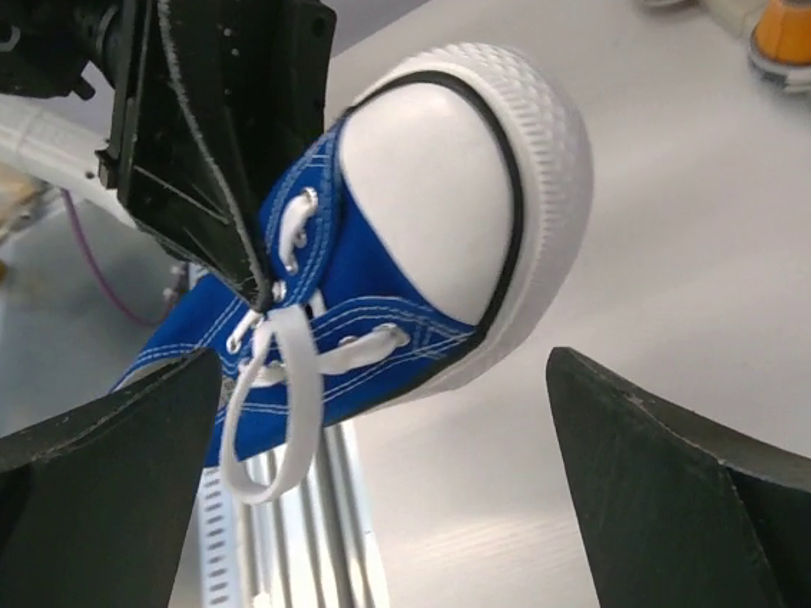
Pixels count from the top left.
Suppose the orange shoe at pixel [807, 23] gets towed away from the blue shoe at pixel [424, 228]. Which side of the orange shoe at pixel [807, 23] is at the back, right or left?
Left
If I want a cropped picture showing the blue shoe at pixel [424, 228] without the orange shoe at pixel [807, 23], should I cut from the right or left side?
Right
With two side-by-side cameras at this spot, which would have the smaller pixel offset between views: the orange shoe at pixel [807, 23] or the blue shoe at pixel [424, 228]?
The orange shoe
